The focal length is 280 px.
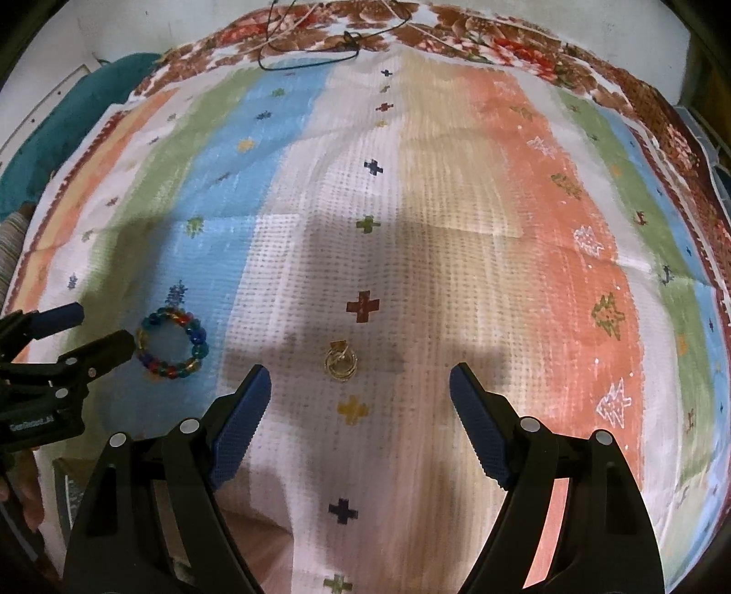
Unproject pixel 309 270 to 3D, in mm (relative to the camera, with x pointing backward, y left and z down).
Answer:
(-172, 34, -18)

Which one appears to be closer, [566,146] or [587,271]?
[587,271]

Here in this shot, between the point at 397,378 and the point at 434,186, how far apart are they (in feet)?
0.470

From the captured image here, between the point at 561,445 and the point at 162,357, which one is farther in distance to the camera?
the point at 162,357

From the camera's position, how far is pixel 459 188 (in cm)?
19.7

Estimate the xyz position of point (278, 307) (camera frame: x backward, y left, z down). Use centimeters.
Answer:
(-16.3, 5.1, 0.5)

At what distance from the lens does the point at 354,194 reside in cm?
19.4

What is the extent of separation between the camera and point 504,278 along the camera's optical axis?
0.166m

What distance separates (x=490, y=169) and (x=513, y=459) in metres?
0.226

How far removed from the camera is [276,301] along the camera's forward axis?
0.165 m

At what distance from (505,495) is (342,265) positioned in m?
0.169

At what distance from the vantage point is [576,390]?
0.136 meters

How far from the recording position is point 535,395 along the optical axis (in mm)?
137

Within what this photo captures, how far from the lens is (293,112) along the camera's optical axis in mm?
260

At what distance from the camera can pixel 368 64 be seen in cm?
30.9

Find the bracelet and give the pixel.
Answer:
(172, 342)

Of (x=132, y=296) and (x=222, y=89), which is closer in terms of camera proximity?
(x=132, y=296)

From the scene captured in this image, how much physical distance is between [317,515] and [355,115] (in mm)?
332

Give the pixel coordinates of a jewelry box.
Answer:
(63, 484)
